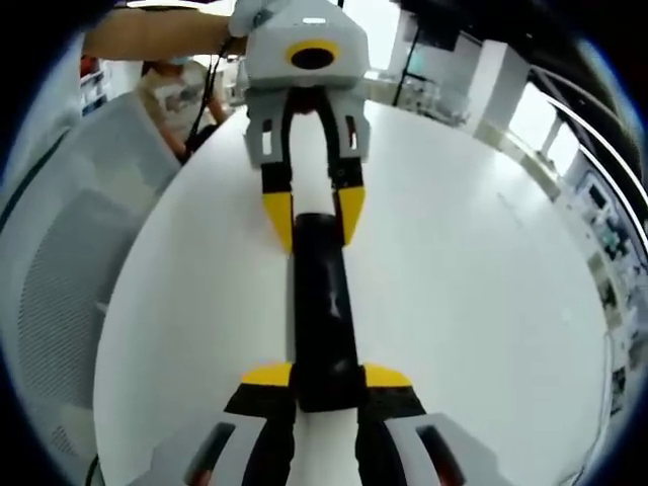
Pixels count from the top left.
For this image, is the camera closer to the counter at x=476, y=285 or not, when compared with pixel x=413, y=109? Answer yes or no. Yes
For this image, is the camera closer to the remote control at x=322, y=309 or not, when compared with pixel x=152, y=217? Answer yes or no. Yes
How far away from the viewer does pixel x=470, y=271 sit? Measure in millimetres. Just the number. 195
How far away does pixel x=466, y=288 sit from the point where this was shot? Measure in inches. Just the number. 7.2
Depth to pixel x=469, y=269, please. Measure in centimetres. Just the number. 19.7
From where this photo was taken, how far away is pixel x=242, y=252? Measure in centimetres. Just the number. 17.3
